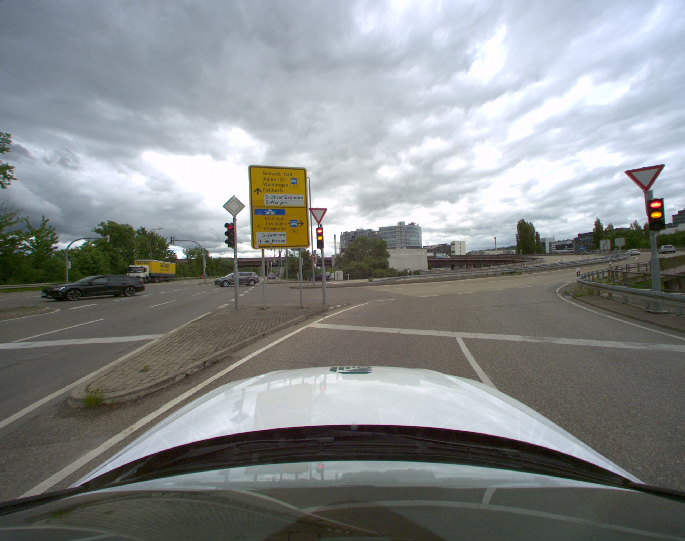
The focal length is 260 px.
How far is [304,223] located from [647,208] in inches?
468

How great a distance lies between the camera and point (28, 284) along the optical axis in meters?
26.8

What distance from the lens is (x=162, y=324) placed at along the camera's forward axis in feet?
25.4

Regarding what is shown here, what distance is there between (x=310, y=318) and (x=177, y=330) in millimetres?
3611

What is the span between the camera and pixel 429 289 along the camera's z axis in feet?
60.2

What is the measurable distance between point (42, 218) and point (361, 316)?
43.6 m

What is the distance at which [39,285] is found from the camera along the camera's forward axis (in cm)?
2698

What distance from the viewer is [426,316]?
8.13m

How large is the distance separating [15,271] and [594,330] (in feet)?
140

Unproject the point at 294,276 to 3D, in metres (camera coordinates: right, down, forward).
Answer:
(-12.94, 1.80, 62.14)

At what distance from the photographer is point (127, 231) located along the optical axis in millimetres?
42928

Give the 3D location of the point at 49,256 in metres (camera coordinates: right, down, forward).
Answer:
(-35.74, -1.49, 30.73)

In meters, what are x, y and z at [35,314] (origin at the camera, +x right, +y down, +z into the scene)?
(-12.16, 1.76, 9.99)

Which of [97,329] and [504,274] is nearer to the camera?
[97,329]

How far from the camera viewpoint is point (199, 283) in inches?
1418

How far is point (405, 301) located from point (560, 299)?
663 centimetres

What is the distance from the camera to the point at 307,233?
10.5 metres

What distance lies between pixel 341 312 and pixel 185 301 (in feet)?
33.2

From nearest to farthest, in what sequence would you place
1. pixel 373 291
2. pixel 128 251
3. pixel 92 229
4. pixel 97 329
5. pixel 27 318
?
pixel 97 329 < pixel 27 318 < pixel 373 291 < pixel 92 229 < pixel 128 251

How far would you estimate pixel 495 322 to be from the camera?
23.4 feet

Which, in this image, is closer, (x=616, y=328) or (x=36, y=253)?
(x=616, y=328)

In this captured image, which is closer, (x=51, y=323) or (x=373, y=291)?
(x=51, y=323)

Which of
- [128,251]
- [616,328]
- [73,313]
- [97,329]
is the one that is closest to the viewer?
[616,328]
